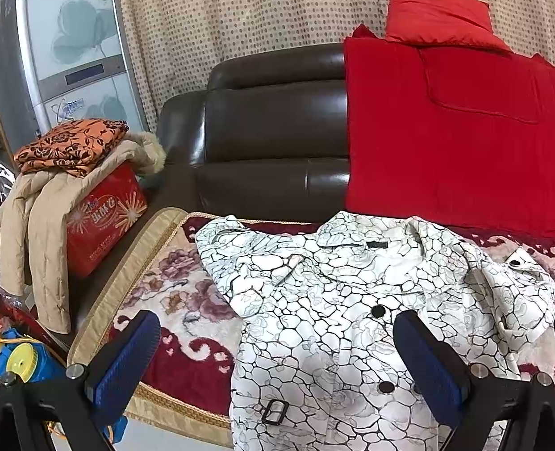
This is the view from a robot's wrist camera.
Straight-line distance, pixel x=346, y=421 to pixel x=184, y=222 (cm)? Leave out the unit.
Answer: 63.7
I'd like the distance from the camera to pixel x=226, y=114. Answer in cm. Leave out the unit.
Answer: 82.2
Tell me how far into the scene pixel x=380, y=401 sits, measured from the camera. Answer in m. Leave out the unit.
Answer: 0.286
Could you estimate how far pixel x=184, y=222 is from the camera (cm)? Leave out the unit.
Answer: 73.7
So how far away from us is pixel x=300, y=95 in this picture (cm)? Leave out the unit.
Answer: 72.7
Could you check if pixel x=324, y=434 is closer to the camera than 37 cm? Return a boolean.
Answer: True
